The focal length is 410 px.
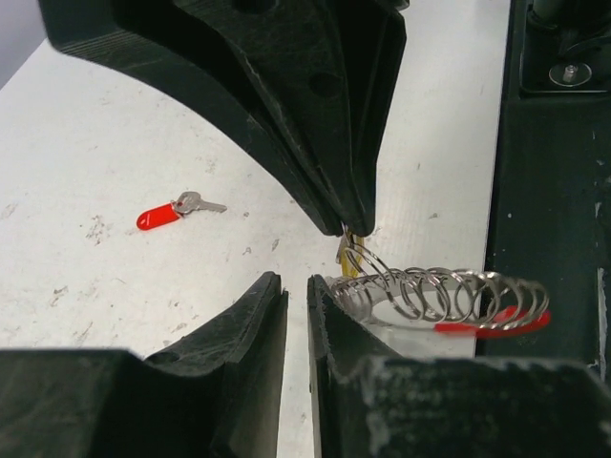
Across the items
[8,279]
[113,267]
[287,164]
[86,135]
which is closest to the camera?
[287,164]

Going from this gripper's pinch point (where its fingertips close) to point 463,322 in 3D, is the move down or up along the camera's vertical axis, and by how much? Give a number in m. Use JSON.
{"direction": "down", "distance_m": 0.042}

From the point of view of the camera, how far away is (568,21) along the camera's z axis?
0.347 m

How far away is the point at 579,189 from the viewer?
0.287m

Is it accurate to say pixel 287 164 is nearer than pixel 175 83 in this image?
No

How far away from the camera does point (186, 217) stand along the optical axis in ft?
1.244

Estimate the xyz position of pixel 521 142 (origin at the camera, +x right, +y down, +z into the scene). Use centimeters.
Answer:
(16.9, -6.8, 32.1)

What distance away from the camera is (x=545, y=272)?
0.867 ft

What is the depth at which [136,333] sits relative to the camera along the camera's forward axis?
328mm

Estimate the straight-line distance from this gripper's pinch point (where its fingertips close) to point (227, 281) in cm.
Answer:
19.0

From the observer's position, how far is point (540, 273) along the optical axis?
10.43 inches

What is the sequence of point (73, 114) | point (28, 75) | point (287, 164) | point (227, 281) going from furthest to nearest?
point (28, 75) → point (73, 114) → point (227, 281) → point (287, 164)

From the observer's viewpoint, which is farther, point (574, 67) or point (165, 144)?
point (165, 144)

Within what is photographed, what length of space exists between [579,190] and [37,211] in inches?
20.00

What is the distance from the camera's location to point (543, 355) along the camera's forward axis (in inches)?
9.42

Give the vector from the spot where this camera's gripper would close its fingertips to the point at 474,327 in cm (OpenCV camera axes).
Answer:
(11.2, 4.4, 11.3)

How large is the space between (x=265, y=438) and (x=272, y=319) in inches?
1.21

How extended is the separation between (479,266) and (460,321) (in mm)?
41

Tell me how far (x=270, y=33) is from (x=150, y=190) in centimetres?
36.0

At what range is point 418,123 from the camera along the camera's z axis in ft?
1.185

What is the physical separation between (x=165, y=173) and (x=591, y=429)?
16.89 inches

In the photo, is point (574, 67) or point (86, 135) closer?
point (574, 67)

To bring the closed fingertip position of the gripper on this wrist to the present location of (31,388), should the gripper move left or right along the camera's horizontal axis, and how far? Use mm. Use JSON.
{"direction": "left", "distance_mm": 17}

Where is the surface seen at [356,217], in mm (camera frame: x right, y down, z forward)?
(19, -4, 150)

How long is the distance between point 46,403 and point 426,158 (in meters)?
0.338

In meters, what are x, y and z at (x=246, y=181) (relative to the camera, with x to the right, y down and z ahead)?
(-0.054, -0.043, 0.381)

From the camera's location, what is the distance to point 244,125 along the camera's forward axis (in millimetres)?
120
